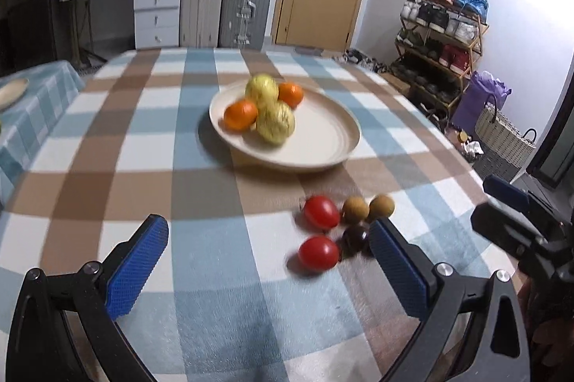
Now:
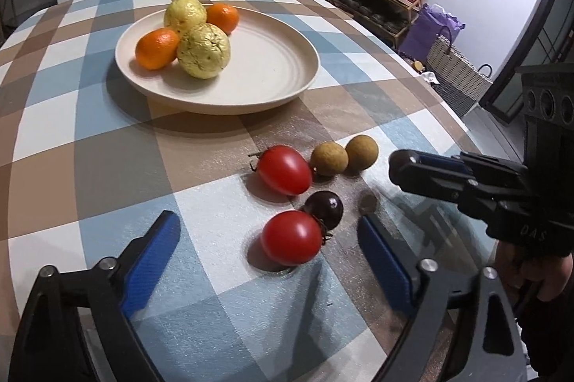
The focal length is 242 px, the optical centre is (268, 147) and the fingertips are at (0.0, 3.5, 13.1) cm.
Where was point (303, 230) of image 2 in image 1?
[327, 249]
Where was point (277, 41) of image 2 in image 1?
[331, 117]
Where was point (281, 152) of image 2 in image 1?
[321, 200]
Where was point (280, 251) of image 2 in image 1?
[309, 261]
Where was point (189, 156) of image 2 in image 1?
[257, 194]
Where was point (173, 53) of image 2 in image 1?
[253, 120]
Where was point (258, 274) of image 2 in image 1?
[291, 275]
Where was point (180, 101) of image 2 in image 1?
[255, 157]
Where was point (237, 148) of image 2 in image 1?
[292, 194]
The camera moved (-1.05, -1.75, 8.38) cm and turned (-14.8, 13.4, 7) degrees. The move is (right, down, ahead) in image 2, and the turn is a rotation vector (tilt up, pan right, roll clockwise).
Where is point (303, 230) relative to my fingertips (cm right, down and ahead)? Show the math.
Match in image 1: (327, 249)
Lens distortion: too large to triangulate
Depth ~ 13.1 cm
Right of the camera ~ 2.0 cm
Down from the camera ~ 4.8 cm
Offset = (right, down, depth) - fingertips = (2.0, 4.8, 13.1) - (0.0, 3.5, 13.1) = (2.0, 1.3, 0.0) cm
Would closing now pinch that exact spot? maybe
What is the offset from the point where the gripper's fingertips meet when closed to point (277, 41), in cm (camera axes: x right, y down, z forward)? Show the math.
Match in image 1: (331, 117)
Lens distortion: too large to triangulate
Depth ~ 31.6 cm
Right of the camera ~ 1.2 cm
Down from the camera ~ -14.7 cm
Offset = (right, down, depth) - fingertips = (1.2, -14.7, 31.6) - (0.0, 3.5, 13.1) = (1.2, -18.2, 18.5) cm
Would closing now pinch that exact spot? no
